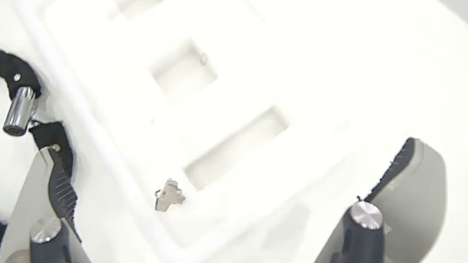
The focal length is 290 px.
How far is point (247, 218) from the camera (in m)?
0.233
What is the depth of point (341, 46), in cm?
29.1
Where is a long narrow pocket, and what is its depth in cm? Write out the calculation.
Pixel: (235, 149)
Endpoints: (191, 181), (281, 116)
Size in the image = sqrt((281 - 191)^2 + (181 - 116)^2) = 111 px
Actual size ≈ 9.5 cm
Distance from the camera = focal length * actual size / size in the image = 290 * 9.5 / 111 = 24.8 cm
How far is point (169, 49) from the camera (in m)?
0.271
